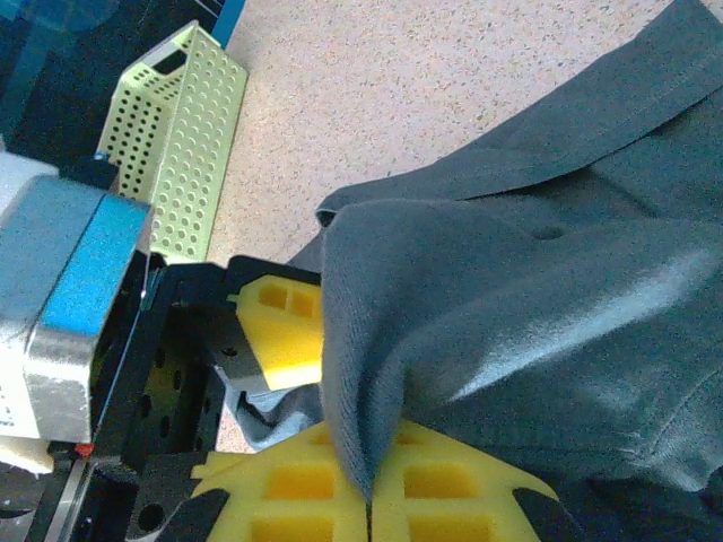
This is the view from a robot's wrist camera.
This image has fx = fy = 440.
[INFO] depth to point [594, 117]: 26.0 cm
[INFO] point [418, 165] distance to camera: 35.8 cm
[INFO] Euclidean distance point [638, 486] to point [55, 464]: 21.4 cm
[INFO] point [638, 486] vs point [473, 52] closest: point [638, 486]
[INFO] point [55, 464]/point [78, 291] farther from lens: point [55, 464]
